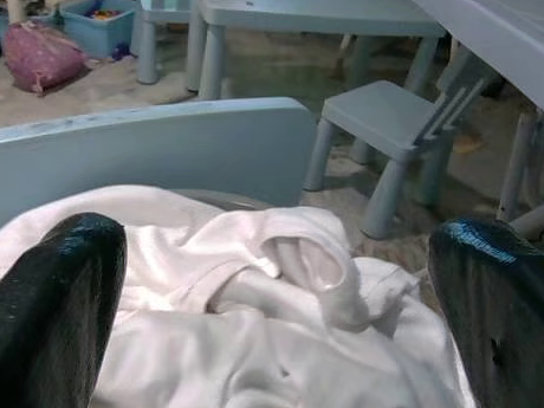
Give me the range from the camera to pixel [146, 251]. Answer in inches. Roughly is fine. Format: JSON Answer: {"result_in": 14}
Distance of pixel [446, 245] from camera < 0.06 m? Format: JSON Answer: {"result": false}
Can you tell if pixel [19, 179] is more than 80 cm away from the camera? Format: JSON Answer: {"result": false}
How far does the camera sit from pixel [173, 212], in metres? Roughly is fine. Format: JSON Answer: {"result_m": 0.39}
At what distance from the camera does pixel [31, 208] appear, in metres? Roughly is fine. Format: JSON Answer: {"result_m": 0.40}
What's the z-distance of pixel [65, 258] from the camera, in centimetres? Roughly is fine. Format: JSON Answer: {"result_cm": 8}
